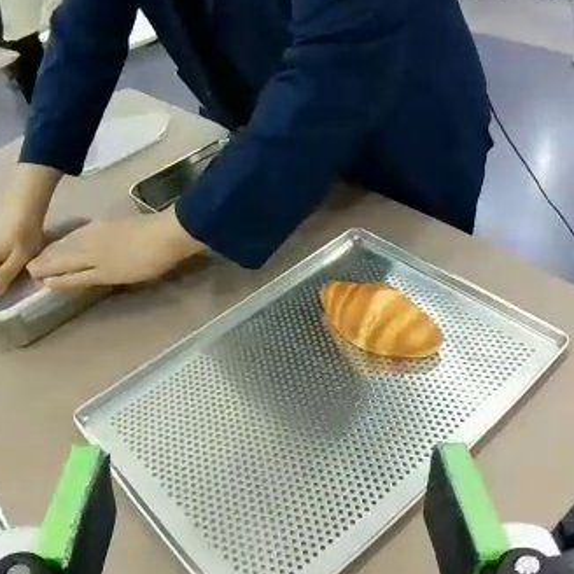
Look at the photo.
width across the croissant: 6.5cm
range to the croissant: 60.6cm
the perforated silver tray distance from viewpoint: 56.7cm
